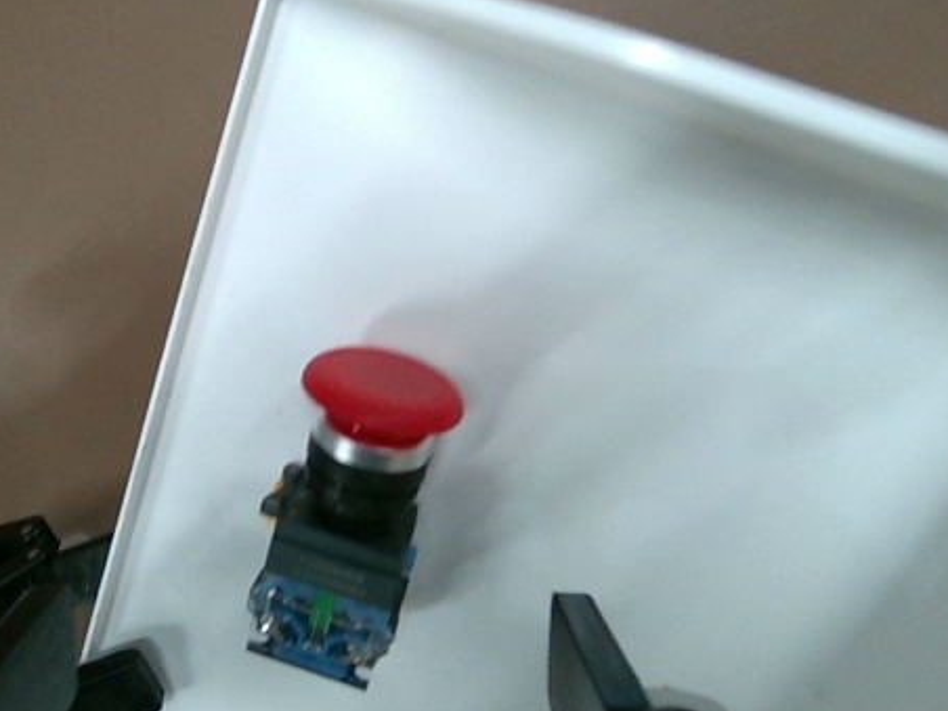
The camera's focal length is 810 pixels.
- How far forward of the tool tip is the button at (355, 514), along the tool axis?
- ~4.1 centimeters.
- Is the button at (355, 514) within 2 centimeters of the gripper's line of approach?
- Yes.
